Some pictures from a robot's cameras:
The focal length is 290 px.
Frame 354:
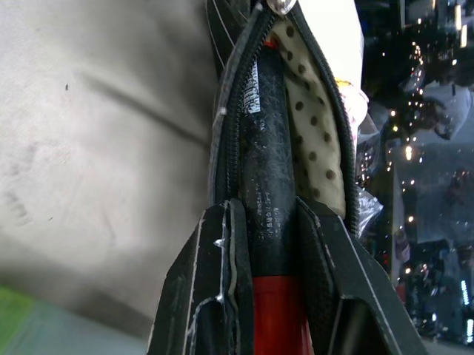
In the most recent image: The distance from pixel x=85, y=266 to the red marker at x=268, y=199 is 7.8 cm.
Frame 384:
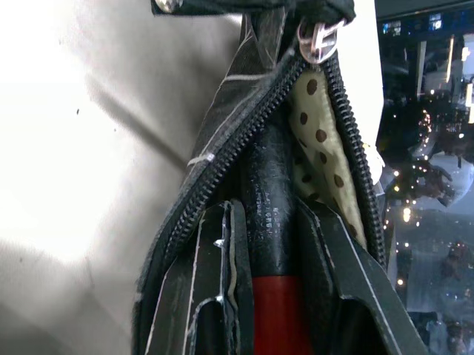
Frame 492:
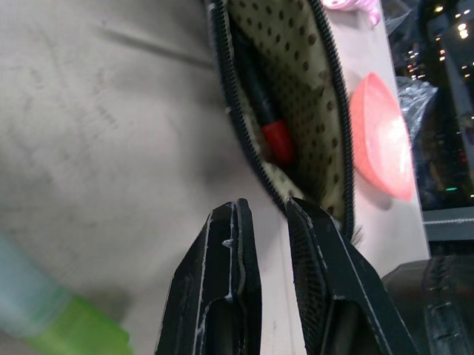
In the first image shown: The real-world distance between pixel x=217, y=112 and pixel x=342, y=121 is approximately 4.3 cm.
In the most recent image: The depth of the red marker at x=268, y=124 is 18.0 cm.
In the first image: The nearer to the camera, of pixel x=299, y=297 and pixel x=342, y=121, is pixel x=299, y=297.
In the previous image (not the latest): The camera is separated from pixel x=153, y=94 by 12.1 cm.
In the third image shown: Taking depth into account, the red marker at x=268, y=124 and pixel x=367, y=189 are 21.4 cm apart.
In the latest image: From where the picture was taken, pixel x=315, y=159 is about 15.9 cm away.
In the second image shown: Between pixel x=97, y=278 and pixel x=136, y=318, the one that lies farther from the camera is pixel x=97, y=278.
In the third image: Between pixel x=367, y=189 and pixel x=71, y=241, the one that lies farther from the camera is pixel x=367, y=189.
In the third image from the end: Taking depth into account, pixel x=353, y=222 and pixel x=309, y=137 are 3.3 cm apart.
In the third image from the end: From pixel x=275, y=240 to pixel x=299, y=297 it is 1.6 cm.
